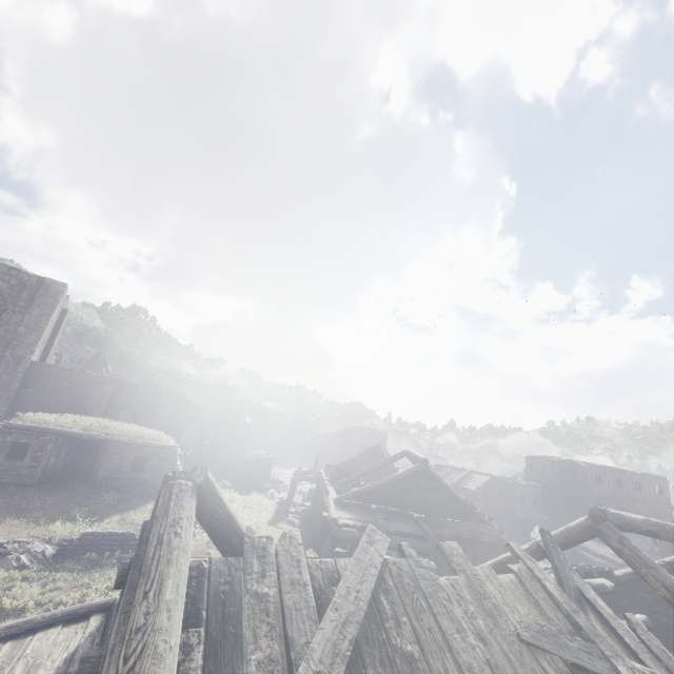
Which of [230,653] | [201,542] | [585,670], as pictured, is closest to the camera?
[230,653]

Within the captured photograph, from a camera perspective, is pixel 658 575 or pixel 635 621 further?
pixel 658 575

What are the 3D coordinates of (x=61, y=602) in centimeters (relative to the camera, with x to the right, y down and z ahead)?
(-892, 861, 1091)

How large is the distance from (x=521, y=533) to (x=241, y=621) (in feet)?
135

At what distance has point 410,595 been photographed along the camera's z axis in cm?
439

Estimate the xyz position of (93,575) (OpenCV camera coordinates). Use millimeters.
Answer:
(-9083, 8886, 12555)

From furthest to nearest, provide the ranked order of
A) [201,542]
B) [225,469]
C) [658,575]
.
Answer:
[225,469] > [201,542] > [658,575]

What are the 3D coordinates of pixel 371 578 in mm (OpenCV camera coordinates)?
(437, 3084, 4301)

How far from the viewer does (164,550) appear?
3.50 m

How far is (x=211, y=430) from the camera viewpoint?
4803cm

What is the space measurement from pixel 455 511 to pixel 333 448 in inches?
2135

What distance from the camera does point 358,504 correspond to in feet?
56.4

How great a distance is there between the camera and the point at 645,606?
1015cm

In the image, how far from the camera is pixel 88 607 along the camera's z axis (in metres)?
6.89

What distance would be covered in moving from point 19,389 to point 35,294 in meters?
6.80

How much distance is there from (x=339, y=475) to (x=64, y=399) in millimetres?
20687

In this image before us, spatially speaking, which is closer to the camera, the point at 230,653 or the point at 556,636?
the point at 230,653

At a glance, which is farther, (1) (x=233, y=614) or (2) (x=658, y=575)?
(2) (x=658, y=575)

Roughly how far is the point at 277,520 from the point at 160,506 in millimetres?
22241

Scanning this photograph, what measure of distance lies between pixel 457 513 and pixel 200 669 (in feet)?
57.7

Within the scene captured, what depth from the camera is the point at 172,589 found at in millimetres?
3207

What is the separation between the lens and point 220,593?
3592 millimetres

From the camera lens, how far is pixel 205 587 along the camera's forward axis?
3596mm
